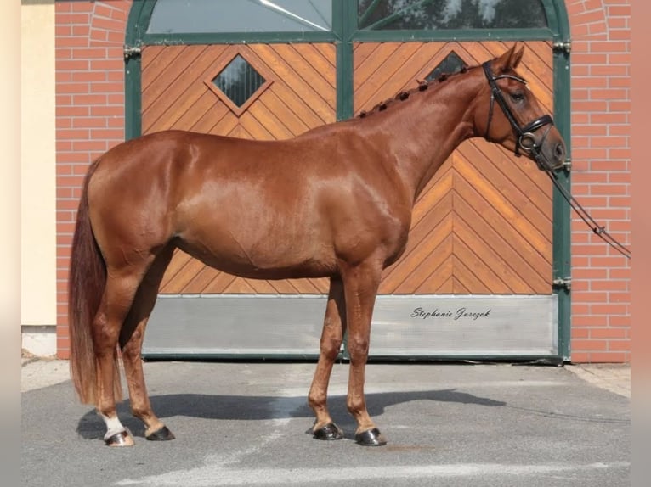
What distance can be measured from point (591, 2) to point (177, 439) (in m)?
5.49

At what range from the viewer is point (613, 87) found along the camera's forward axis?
782 cm

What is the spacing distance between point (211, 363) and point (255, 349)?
17.3 inches

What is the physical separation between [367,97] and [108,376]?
13.3 feet

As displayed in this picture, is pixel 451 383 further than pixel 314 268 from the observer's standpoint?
Yes

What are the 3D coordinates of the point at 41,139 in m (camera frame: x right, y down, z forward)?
(-2.68, -0.98, 8.12)

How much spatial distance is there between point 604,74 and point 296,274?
4.23m

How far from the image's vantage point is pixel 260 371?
7.61 metres

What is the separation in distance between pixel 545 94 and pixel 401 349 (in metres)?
2.66

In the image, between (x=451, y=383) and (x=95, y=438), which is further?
(x=451, y=383)

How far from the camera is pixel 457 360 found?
7949 mm

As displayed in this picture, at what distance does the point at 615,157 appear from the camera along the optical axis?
7.79 meters

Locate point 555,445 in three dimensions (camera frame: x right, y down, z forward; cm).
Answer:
(127, 112, 479)

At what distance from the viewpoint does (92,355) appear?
491 centimetres

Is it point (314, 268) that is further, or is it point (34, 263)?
point (34, 263)

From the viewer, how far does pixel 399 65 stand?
791 cm

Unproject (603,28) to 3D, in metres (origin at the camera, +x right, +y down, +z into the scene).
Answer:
(2.53, -1.96, 7.84)

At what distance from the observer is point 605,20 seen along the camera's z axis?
7.85m

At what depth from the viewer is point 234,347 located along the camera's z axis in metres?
7.93

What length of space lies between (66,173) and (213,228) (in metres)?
3.68

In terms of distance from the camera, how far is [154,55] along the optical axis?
8.02m
